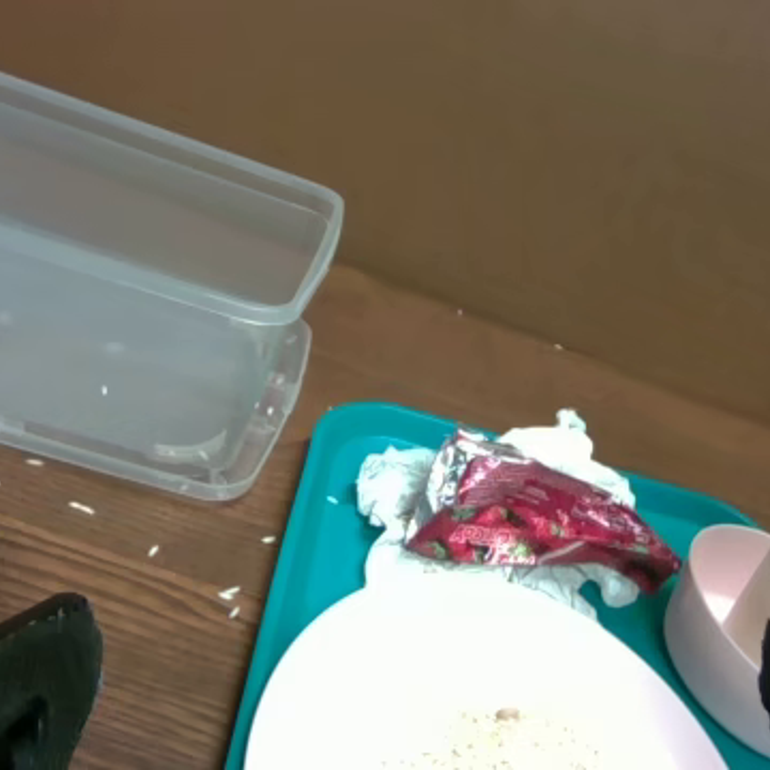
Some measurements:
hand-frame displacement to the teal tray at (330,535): 5.0 centimeters to the left / 13.7 centimeters down / 19.6 centimeters forward
